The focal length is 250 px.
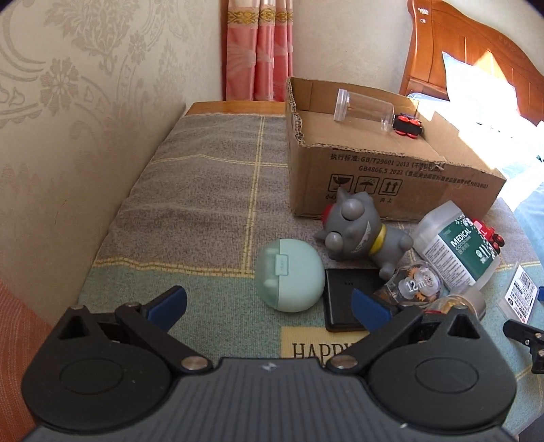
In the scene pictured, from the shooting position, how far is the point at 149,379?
0.05 m

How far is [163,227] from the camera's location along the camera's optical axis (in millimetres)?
222

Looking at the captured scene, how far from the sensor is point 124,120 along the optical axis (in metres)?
0.24

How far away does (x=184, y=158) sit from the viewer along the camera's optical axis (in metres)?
0.29

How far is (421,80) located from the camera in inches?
40.04

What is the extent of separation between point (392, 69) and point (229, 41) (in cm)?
105.4

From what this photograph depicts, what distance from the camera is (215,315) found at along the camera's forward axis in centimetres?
17.4

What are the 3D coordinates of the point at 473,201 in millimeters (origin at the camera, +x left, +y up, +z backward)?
(-230, 30, -214)

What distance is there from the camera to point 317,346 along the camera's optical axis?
161mm

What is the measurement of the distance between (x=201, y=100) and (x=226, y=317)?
0.56 meters

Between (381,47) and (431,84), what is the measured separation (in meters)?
0.35

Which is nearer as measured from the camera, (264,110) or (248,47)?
(264,110)

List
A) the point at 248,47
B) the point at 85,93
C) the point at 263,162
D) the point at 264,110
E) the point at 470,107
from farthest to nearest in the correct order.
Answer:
the point at 470,107
the point at 248,47
the point at 264,110
the point at 263,162
the point at 85,93

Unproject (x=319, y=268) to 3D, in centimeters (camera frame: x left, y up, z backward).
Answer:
(-3.7, -3.0, -18.2)

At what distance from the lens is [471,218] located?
234 millimetres

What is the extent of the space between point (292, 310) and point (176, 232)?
0.12 meters

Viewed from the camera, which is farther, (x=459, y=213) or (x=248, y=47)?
(x=248, y=47)

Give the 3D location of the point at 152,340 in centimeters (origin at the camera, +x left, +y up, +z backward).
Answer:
(3.6, -3.5, -6.8)

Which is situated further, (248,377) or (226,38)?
(226,38)

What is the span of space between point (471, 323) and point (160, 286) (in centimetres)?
20.0

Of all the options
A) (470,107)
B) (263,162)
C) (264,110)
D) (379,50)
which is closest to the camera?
(263,162)

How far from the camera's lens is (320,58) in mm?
1159

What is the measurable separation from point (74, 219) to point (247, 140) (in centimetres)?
23.8
